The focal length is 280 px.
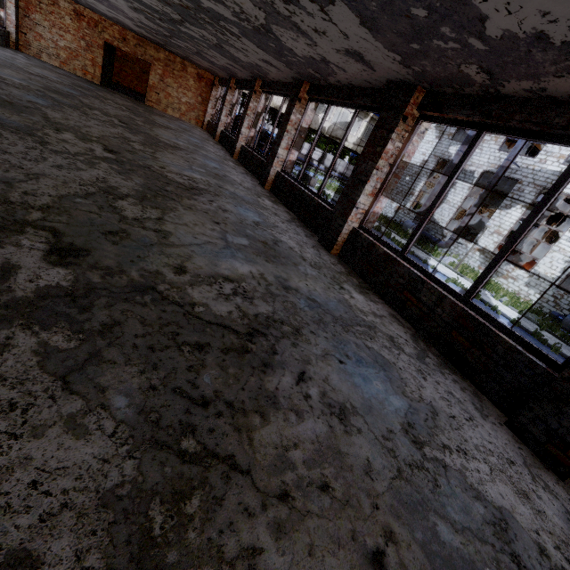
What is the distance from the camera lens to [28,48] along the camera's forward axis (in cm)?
1505

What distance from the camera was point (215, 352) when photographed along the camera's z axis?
2287 mm

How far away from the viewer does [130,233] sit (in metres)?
3.35

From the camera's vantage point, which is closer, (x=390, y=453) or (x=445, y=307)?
(x=390, y=453)

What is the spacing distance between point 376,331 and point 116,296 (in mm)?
3009

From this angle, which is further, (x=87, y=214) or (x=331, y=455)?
(x=87, y=214)

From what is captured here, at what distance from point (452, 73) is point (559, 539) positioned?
498 cm

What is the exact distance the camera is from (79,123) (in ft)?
22.6

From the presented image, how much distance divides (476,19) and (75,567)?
4.58 metres

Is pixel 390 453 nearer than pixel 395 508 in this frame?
No

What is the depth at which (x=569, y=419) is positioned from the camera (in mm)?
2684

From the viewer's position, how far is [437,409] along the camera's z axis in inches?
112

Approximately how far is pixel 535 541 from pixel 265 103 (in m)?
14.0

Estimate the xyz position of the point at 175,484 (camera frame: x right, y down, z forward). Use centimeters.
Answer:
(-55, 99, 142)

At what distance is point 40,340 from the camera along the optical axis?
1.77 meters

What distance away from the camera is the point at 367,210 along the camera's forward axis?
5.71 meters

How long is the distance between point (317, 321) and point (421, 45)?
11.8ft

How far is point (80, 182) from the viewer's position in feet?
13.2

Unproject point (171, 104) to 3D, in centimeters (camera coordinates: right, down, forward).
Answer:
(-741, -1177, 1859)

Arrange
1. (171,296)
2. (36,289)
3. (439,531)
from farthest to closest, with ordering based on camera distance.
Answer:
1. (171,296)
2. (36,289)
3. (439,531)

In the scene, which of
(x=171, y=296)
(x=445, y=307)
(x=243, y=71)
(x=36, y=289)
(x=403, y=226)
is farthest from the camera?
(x=403, y=226)

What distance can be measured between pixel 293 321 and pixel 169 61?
21220mm

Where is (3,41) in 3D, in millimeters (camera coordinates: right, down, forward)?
(-13530, -11692, 13680)
